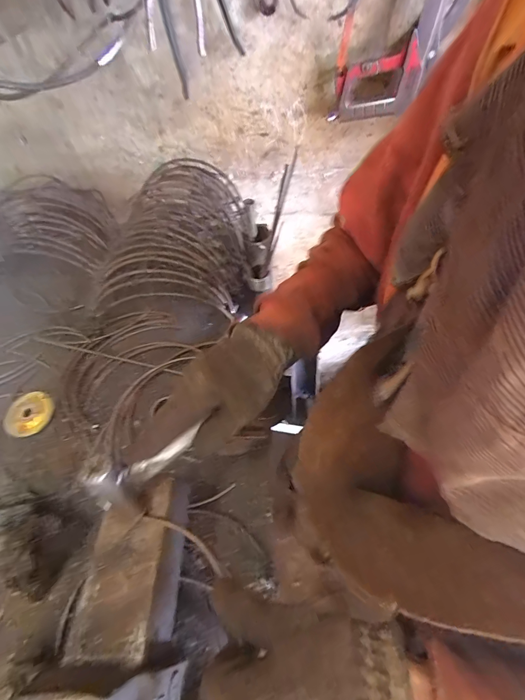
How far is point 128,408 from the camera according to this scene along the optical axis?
527mm

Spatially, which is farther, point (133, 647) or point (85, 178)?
point (85, 178)

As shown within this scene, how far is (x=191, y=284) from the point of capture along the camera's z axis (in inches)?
21.80

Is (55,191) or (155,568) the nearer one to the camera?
(155,568)

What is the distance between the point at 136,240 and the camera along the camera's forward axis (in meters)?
0.544

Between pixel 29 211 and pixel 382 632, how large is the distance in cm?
75.6

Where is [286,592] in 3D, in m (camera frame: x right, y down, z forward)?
(0.026, 0.264, 0.359)

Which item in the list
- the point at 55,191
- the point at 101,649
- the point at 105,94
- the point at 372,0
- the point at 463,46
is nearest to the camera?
the point at 463,46

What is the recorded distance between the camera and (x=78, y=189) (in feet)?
2.362

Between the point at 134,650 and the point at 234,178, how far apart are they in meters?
0.788

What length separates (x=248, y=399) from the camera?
1.024 ft

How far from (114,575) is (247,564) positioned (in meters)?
0.161

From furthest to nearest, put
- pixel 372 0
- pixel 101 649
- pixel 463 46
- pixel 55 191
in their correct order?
1. pixel 55 191
2. pixel 372 0
3. pixel 101 649
4. pixel 463 46

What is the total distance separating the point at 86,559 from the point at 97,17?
30.74 inches

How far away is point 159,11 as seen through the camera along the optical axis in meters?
0.479

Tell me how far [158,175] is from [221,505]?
0.588 metres

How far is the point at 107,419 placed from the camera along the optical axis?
52.6 centimetres

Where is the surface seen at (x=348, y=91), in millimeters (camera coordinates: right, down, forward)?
(153, -459, 587)

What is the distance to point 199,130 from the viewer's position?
26.94 inches

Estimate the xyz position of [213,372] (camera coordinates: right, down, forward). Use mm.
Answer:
(-45, 21, 304)

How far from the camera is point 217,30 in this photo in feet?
1.870

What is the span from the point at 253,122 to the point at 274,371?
588 mm

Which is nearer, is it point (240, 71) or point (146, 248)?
point (146, 248)
